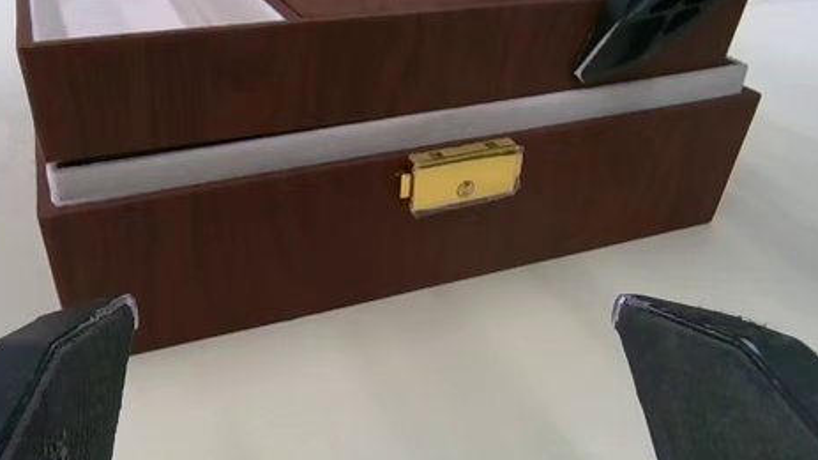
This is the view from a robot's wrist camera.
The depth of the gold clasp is 195 millimetres.
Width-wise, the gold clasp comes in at 17 millimetres.
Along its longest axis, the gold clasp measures 37 millimetres.
